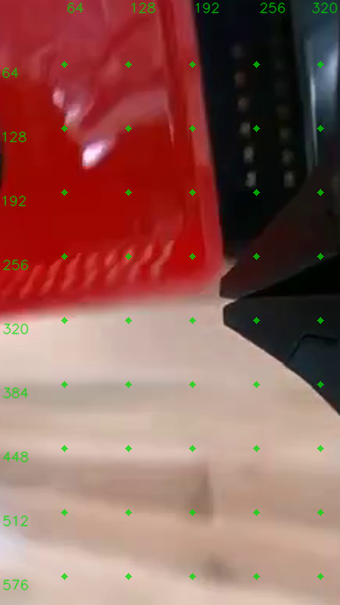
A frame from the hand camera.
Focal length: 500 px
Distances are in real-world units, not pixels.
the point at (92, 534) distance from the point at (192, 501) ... 0.098 m.
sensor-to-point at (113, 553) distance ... 0.345 m.
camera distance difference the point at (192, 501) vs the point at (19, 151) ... 0.078 m.
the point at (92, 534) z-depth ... 0.352 m.
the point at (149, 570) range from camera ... 0.330 m.
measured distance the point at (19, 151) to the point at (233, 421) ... 0.175 m.
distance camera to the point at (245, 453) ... 0.277 m.
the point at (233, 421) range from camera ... 0.278 m.
